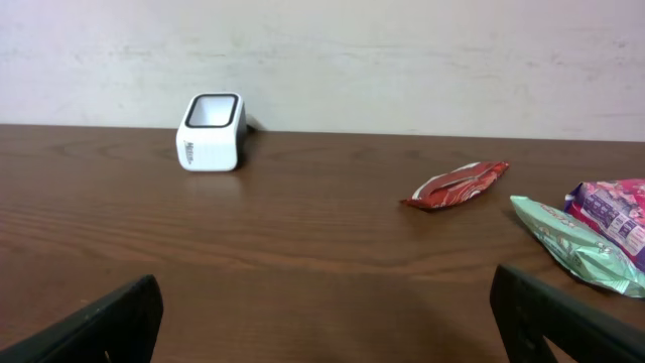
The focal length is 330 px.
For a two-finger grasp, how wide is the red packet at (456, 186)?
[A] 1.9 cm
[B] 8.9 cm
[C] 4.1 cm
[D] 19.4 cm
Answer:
C
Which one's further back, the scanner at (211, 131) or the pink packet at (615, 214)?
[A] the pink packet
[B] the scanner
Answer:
B
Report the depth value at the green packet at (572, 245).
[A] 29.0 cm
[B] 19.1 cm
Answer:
A
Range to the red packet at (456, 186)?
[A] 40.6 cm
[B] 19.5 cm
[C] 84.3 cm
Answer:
A
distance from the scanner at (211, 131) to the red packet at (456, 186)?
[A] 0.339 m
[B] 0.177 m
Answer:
A
